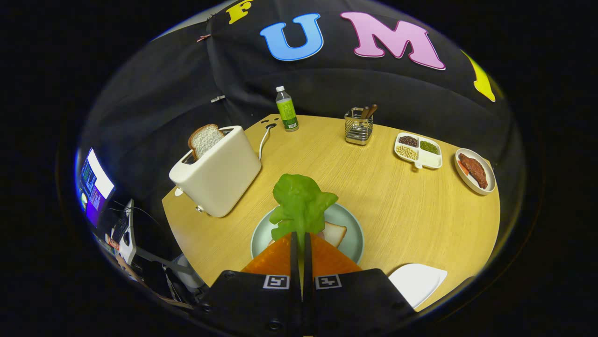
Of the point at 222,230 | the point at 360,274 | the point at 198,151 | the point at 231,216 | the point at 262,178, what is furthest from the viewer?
the point at 262,178

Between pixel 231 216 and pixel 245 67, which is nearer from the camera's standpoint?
pixel 231 216

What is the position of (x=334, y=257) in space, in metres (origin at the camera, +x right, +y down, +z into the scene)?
(0.022, 0.069, 0.095)

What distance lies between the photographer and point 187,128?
68.1 cm

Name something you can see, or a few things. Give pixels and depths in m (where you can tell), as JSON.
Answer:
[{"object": "wire utensil holder", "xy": [359, 125]}, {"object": "lit screen", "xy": [96, 185]}, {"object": "round wooden table", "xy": [410, 210], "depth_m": 0.251}, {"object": "white tray", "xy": [417, 282]}, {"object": "cream toaster", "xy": [220, 176], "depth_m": 0.300}, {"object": "leafy greens", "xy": [301, 204]}]

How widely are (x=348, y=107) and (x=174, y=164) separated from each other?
101.3cm

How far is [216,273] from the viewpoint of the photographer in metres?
0.23

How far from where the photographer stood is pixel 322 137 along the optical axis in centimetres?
52.4

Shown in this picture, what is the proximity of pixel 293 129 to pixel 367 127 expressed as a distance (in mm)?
305

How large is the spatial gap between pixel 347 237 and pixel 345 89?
0.59 meters

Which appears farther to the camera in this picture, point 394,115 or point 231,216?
point 394,115

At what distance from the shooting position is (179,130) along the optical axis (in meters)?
0.65

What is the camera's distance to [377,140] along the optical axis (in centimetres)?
44.7

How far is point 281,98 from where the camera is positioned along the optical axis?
505 mm

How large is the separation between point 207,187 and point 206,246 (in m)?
0.18

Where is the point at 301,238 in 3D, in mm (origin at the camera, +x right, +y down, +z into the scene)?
(-2, 69, 134)

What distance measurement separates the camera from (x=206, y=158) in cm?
26.0

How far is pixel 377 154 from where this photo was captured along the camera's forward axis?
400 millimetres
